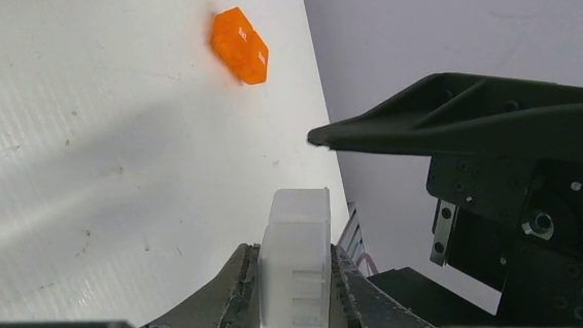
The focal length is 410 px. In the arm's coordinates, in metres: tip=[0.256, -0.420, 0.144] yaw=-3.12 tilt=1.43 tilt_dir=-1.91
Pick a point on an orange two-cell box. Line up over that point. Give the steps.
Orange two-cell box: pixel (239, 46)
Where the gripper would land: (60, 268)
Gap right in the image ≈ 0.098 m
Gap up in the image ≈ 0.193 m
Image right, in the arm's axes = (cos(yaw), sin(yaw)) = (cos(-3.12), sin(-3.12)) = (-1.000, -0.022)
Image up, in the arm's axes = (-sin(yaw), cos(yaw)) = (0.022, -1.000)
Move = gap right * image right + gap up * image up = 0.098 * (-1.000, -0.022) + 0.193 * (0.022, -1.000) = (-0.094, -0.195) m
Target = tip + move = (0.256, -0.420) + (-0.094, -0.195) = (0.162, -0.615) m
Length of the move = sqrt((-0.094)^2 + (-0.195)^2) = 0.216 m
Already lined up (within 0.02 m)? 0.216 >= 0.02, so no
